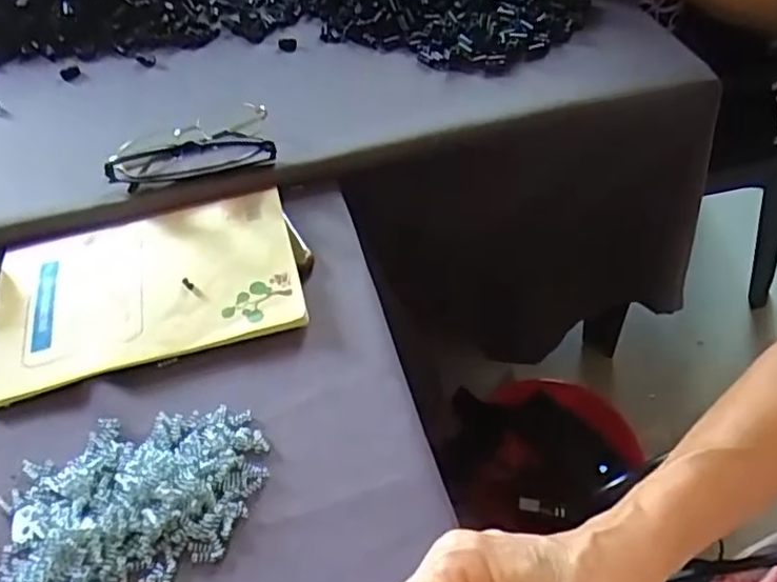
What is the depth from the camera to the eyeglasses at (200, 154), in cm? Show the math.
Edges: (104, 176), (274, 141)
Real size across the line of sight ≈ 14.3 cm
Size in pixels = √((274 - 104)² + (176 - 141)²) = 174 px
Focal length ≈ 640 px
Distance from the camera = focal length × real size / size in pixels = 640 × 14.3 / 174 = 52.6 cm
